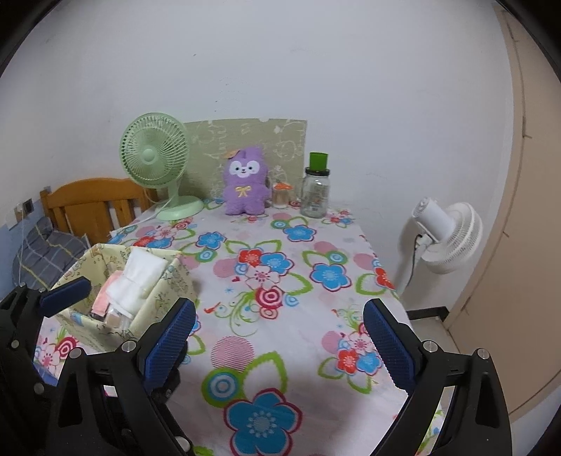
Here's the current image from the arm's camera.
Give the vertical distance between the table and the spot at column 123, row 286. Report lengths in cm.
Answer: 9.7
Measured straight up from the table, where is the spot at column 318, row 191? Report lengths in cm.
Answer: 8.2
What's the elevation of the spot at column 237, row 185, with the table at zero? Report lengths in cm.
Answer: 8.8
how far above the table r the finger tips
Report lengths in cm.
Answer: 16.9
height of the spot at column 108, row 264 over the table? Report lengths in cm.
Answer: 6.2
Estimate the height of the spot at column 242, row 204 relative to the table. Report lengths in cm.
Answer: 3.3
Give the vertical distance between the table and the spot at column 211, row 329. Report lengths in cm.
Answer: 0.0
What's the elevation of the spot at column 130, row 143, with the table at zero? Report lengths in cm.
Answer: 25.6
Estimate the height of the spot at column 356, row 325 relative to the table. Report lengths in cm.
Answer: 0.0
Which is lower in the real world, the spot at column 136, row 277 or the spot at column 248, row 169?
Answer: spot at column 136, row 277
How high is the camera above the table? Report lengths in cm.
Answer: 26.6
